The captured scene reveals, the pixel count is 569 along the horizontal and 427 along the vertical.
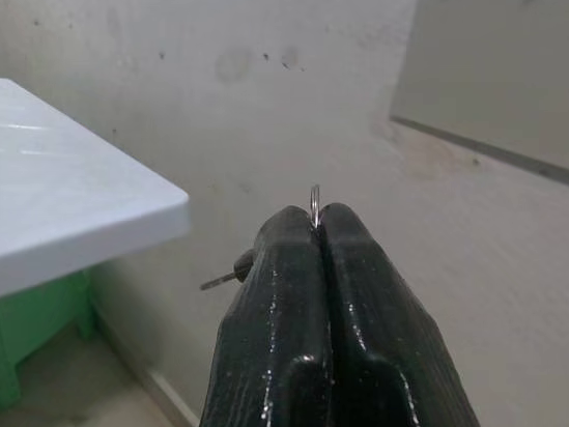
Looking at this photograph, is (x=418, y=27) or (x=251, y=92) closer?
(x=418, y=27)

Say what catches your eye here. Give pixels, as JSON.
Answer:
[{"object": "thin metal ring", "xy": [314, 204]}]

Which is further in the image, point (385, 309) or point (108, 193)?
point (108, 193)

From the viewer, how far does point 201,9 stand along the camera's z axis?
0.58 m

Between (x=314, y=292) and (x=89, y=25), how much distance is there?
3.126ft

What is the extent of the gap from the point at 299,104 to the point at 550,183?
0.28 m

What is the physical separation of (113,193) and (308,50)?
0.911 ft

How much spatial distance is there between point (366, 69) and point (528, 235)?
0.701ft

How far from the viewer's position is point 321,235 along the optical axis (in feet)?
0.28

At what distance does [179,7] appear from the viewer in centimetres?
61.6

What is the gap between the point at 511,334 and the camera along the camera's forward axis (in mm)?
381

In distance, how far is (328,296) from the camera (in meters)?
0.07

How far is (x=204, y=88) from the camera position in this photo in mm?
620

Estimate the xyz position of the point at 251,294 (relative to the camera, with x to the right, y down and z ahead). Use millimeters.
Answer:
(-5, 13, 66)

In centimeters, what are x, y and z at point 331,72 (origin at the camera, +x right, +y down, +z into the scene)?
(5.0, -15.4, 45.5)

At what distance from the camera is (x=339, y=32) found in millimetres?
436

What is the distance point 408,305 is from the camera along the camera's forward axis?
2.61 inches

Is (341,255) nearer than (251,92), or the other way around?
(341,255)
